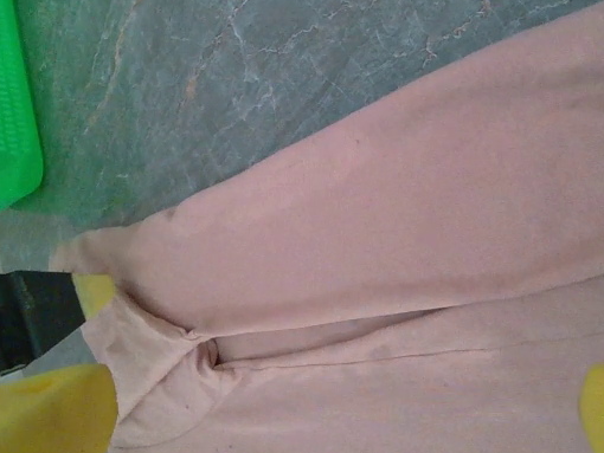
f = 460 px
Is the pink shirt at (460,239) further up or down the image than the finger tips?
In the image, the pink shirt at (460,239) appears further up.
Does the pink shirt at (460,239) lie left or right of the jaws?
My answer: right.
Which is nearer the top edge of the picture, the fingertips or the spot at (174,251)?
The spot at (174,251) is closer to the top edge than the fingertips.
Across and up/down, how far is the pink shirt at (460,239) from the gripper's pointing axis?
The gripper should go 5.2 cm to the right and 3.3 cm down.
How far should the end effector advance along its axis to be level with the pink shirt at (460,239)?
Roughly 11.9 cm ahead of the tips.
